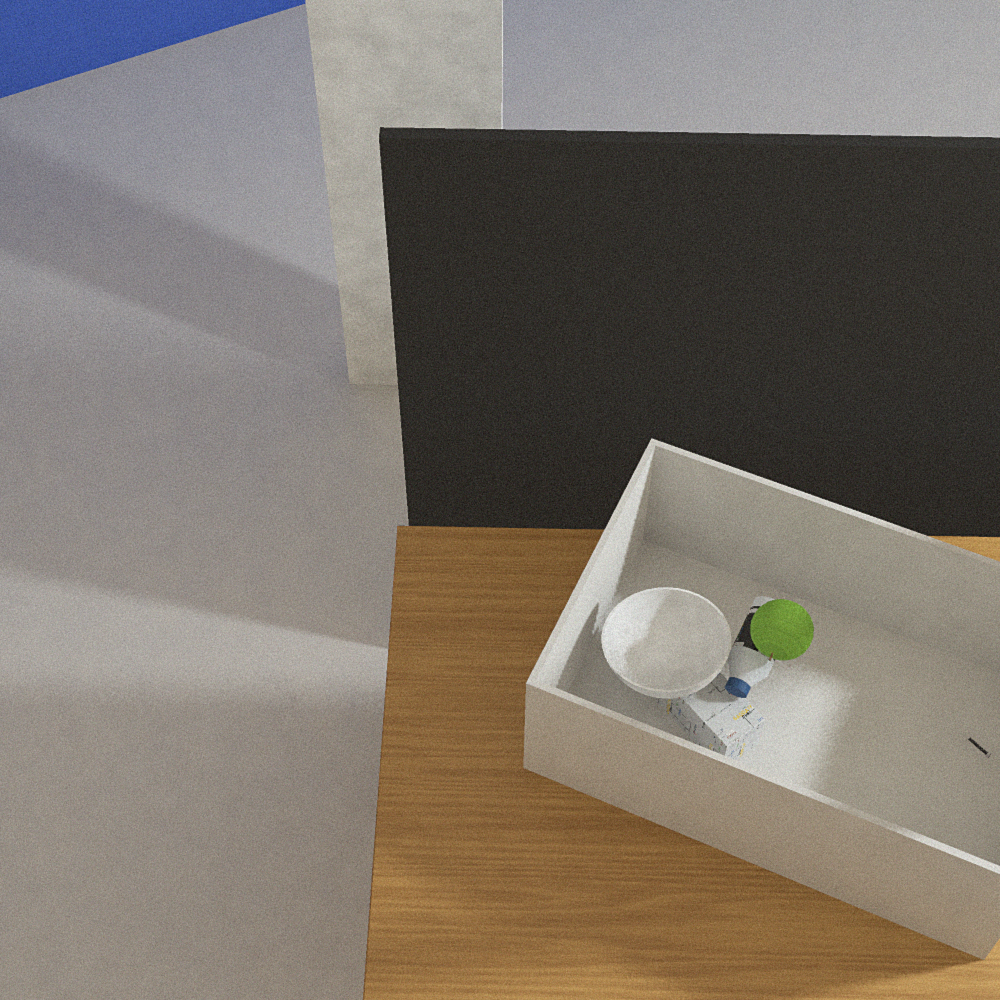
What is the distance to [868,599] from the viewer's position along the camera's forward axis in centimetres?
210.7

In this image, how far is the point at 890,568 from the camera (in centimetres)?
203.6

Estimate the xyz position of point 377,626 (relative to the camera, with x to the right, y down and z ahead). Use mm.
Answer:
(-234, 241, 3017)

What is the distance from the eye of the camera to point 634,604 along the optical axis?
203.6 centimetres

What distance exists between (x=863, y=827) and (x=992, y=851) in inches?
11.44

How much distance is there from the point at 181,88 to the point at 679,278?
218.6 centimetres

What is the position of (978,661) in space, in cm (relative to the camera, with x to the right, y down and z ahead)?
(63.7, 21.5, 210.6)

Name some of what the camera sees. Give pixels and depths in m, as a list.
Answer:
- bowl [666,642]: 2.046 m

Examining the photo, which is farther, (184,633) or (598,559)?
(184,633)

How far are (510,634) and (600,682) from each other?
5.55 inches

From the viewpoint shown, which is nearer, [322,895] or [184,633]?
[322,895]

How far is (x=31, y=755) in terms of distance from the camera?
2.855 metres

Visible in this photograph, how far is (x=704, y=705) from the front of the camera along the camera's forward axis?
199.8 cm

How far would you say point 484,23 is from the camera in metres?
2.609

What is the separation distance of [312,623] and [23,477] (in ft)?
2.311

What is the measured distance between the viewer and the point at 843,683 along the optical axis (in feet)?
6.870

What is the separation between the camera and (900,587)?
2057 mm

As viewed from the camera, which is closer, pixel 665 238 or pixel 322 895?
pixel 665 238
